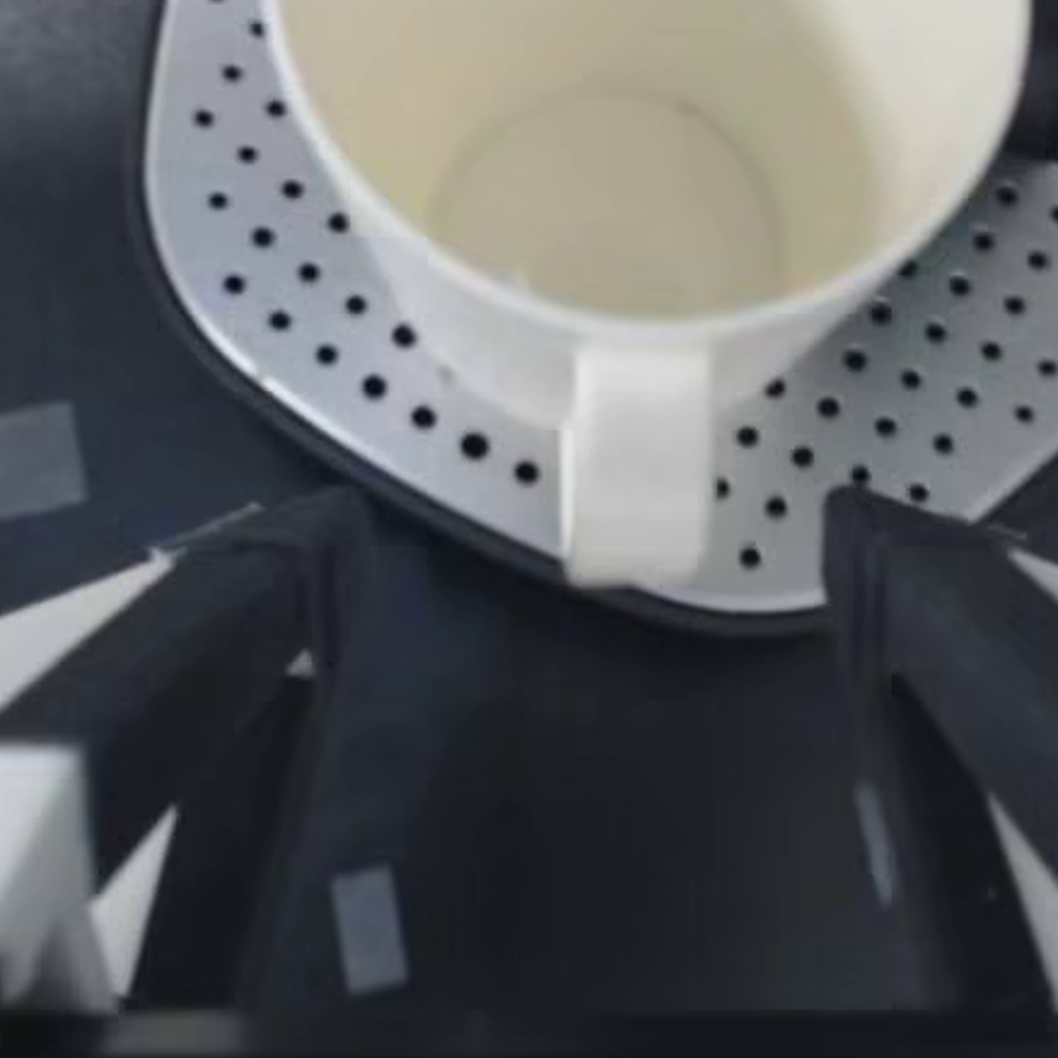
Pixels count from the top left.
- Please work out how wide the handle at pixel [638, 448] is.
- About 0.016 m across.
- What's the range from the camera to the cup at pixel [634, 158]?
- Roughly 0.244 m from the viewpoint.
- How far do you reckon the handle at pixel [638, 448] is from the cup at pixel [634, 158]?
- I'd say 0.096 m.
